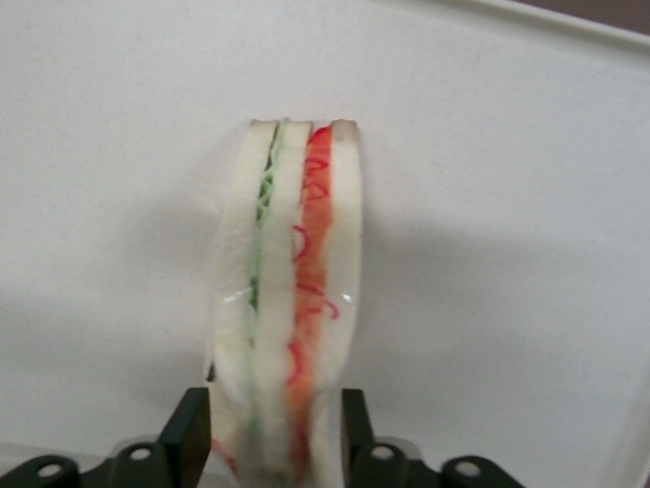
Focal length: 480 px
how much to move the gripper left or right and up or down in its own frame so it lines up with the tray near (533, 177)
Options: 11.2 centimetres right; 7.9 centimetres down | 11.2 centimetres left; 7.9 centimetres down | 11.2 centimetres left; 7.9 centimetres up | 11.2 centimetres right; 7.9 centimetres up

11.2 centimetres right; 7.9 centimetres up

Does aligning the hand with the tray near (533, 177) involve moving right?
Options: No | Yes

Yes

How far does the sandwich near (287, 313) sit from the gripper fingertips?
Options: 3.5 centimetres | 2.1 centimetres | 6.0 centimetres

3.5 centimetres

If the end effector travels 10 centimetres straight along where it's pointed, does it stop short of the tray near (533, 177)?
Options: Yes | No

No

